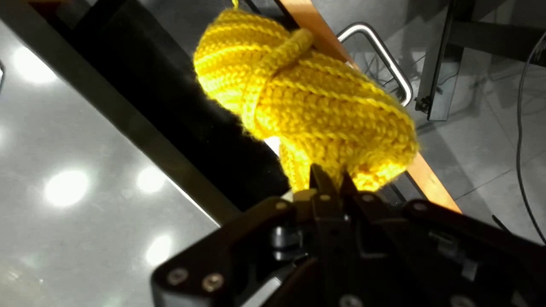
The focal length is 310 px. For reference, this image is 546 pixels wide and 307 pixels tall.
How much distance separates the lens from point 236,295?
0.091 m

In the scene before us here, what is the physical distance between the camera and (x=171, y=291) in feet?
0.259

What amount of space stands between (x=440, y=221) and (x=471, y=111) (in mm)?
1228

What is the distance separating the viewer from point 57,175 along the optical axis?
275mm

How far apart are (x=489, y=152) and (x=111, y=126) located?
134.4 centimetres

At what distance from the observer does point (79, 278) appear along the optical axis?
1.087ft

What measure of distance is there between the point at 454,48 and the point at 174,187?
3.353 ft

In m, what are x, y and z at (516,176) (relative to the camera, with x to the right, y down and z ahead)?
(0.955, 0.088, 1.232)

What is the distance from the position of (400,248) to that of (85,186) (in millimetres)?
277

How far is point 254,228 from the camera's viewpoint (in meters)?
0.105

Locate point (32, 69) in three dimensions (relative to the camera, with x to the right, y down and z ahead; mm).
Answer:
(-179, -63, 232)

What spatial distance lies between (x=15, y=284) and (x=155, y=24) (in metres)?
0.321

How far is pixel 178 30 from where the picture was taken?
1.102 ft

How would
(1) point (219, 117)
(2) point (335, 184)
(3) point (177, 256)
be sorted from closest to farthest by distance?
(3) point (177, 256)
(2) point (335, 184)
(1) point (219, 117)

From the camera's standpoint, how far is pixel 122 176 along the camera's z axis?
0.886 ft

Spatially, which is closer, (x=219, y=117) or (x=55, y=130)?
(x=55, y=130)

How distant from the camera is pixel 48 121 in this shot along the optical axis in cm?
25.2

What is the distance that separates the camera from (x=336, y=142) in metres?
0.166

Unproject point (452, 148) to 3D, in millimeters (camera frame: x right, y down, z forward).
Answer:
(684, -20, 1195)

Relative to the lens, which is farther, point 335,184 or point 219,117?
point 219,117

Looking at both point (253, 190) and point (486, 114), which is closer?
point (253, 190)

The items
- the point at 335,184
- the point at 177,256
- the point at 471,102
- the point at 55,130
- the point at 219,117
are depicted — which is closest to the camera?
the point at 177,256

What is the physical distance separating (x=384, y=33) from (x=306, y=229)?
1.144 m
